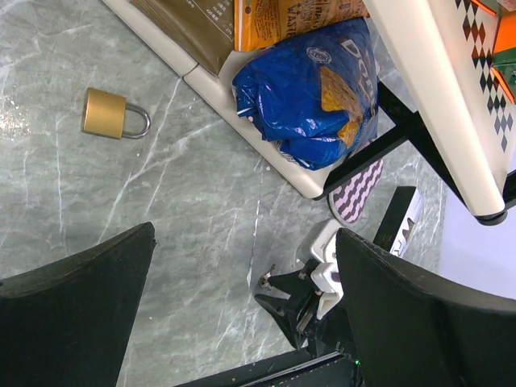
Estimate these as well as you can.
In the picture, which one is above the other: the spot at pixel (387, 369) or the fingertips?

the fingertips

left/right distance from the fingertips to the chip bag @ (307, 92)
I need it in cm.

right 5 centimeters

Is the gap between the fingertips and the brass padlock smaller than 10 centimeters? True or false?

false

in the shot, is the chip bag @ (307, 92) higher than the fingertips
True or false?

true

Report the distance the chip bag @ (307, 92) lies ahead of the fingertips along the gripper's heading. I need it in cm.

18 centimeters

